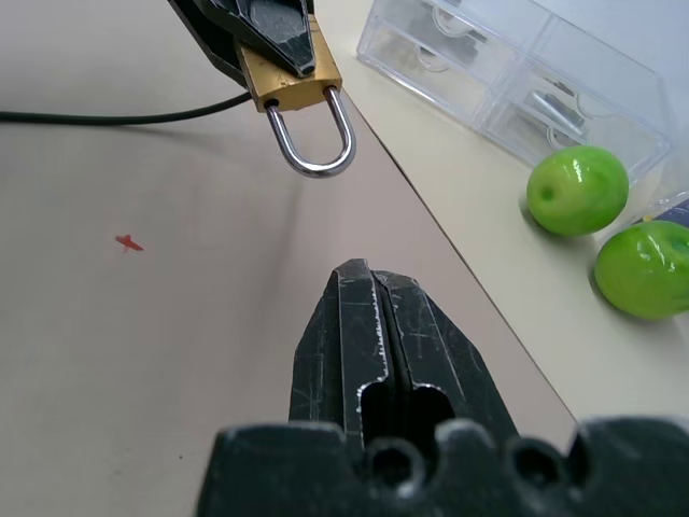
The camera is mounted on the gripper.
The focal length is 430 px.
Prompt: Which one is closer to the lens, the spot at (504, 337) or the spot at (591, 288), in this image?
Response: The spot at (504, 337)

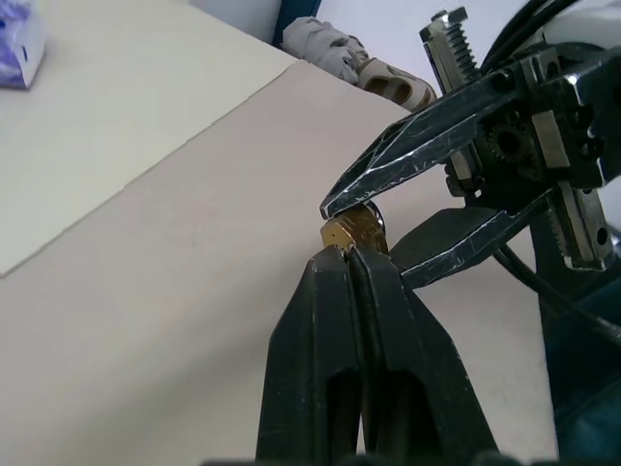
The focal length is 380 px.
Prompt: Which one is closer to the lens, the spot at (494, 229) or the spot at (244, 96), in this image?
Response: The spot at (494, 229)

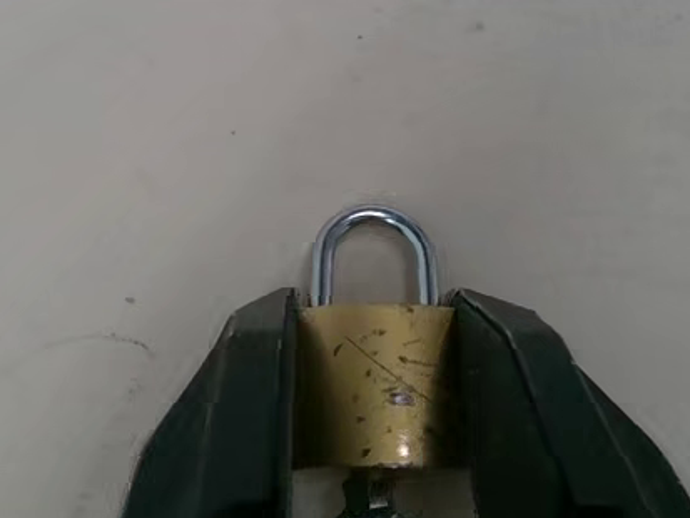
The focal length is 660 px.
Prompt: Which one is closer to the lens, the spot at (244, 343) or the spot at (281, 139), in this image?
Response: The spot at (244, 343)

